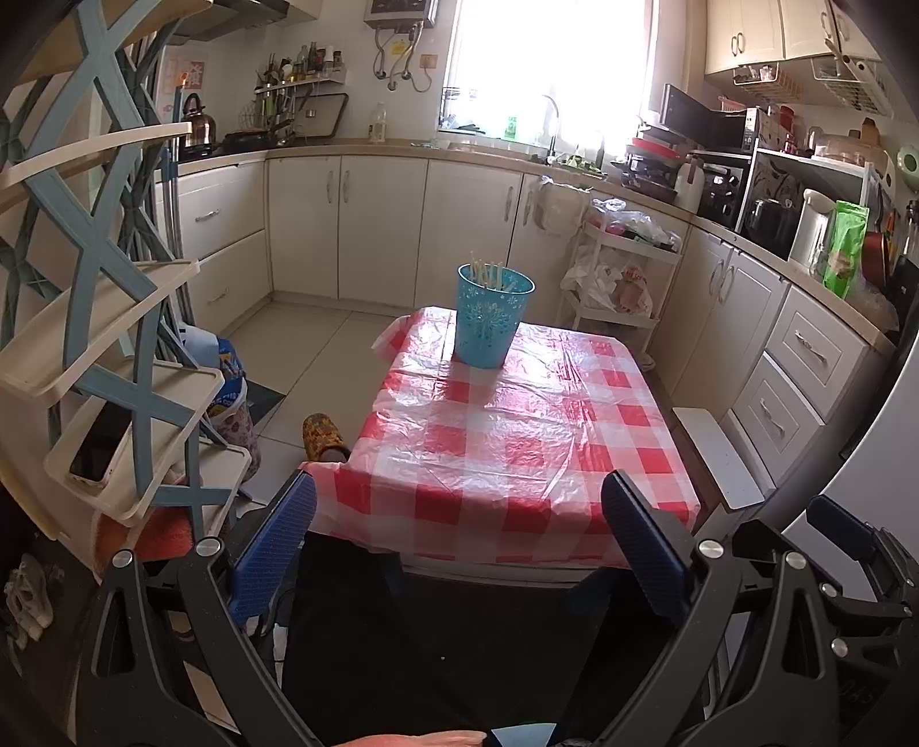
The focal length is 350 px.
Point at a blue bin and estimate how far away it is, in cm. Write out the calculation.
Location: (489, 315)
Edge pixels: (456, 314), (520, 320)
Span in the image = √((520 − 456)² + (320 − 314)²) = 64 px
Physical span ≈ 11.1 cm
Distance = focal length × physical span / span in the image = 350 × 11.1 / 64 = 60.7 cm
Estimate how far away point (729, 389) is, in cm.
89.9
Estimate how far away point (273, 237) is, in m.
1.420
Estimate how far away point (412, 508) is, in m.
0.415
